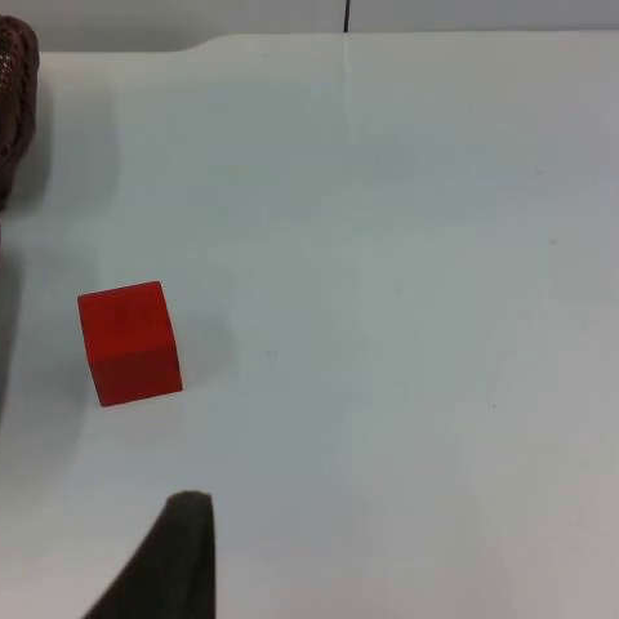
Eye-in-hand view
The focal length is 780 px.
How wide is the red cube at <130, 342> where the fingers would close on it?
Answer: 0.048 meters
